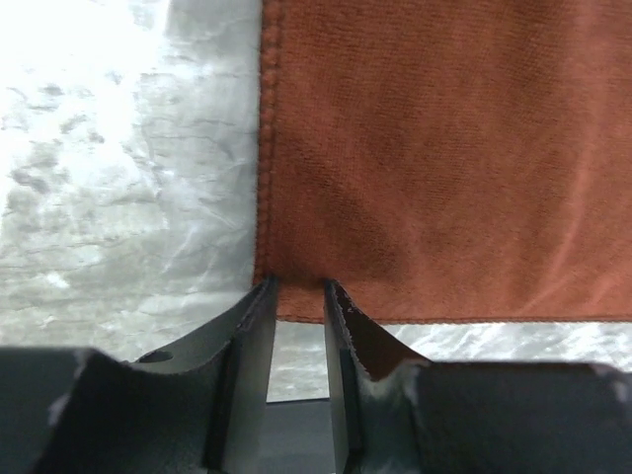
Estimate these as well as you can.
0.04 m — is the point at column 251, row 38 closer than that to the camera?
No.
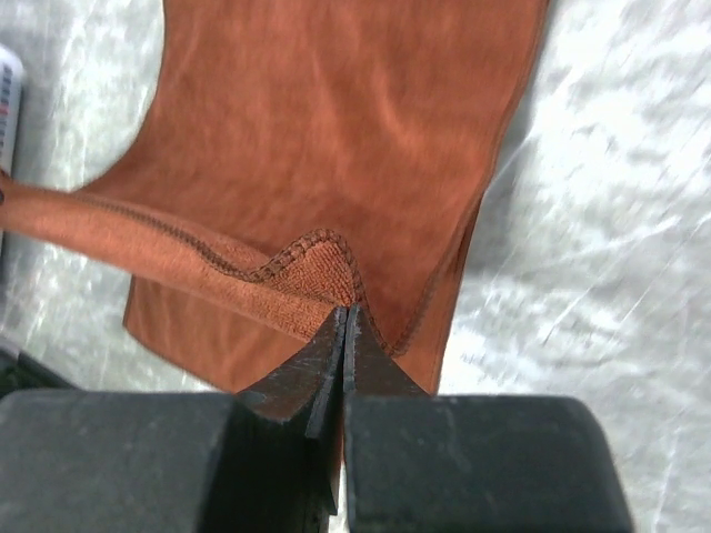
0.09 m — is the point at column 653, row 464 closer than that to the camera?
No.
